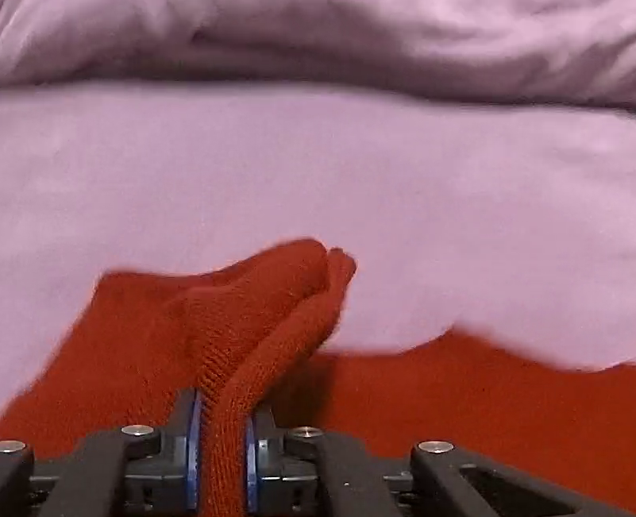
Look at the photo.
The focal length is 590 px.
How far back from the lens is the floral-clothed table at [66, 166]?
Floral-clothed table not visible
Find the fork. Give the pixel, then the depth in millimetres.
Can't see any fork
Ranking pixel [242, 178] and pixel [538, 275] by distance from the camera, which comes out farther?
Pixel [242, 178]
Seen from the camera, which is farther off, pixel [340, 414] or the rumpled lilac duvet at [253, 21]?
The rumpled lilac duvet at [253, 21]
